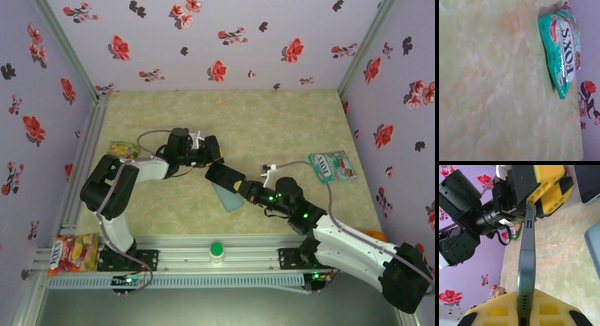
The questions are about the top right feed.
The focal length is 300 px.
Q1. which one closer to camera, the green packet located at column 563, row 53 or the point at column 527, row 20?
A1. the point at column 527, row 20

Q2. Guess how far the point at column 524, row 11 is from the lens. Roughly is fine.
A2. about 40 cm

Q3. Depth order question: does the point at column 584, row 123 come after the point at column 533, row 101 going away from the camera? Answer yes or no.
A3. yes

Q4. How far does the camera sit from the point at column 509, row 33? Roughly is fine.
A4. about 35 cm

